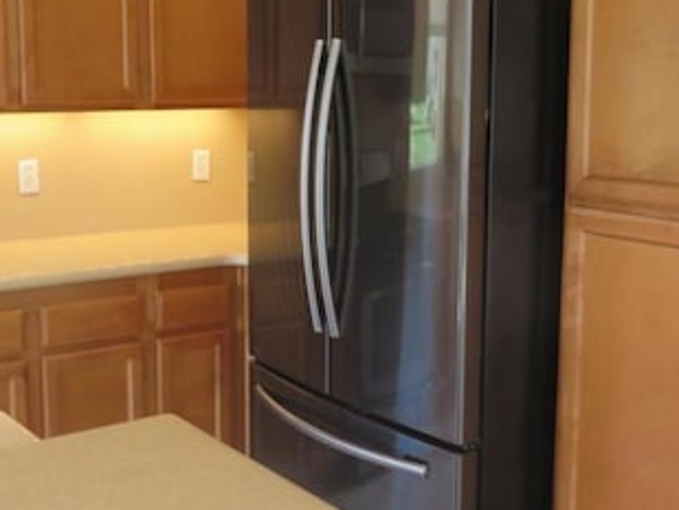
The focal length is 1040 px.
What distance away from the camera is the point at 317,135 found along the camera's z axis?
2.37 metres

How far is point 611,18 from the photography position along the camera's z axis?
6.64ft

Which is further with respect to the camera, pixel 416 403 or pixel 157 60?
pixel 157 60

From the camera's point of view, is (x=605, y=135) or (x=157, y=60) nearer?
(x=605, y=135)

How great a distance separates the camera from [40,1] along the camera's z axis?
2949 mm

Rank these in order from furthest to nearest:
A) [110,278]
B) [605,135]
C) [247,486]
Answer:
1. [110,278]
2. [605,135]
3. [247,486]

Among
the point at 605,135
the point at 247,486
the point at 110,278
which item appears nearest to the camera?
the point at 247,486

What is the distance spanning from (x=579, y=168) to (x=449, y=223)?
0.93ft

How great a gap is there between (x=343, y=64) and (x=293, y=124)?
0.24 meters

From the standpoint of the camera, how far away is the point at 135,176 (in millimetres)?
3541

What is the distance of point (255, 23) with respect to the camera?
8.63 ft

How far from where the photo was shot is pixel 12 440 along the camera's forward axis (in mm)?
1427

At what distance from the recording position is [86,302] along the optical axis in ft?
9.60

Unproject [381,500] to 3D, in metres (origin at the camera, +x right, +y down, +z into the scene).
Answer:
(0.09, 0.56, 2.40)

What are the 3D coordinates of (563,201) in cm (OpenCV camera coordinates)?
(48, -12, 223)

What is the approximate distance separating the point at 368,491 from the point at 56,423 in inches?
39.1

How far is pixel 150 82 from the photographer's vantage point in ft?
10.5

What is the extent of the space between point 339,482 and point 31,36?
1.53 metres

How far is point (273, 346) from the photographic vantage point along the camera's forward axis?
106 inches

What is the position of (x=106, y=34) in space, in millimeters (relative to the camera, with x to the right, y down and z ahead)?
(-703, -666, 3086)

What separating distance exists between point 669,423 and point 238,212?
6.88 ft

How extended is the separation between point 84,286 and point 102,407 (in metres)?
0.36
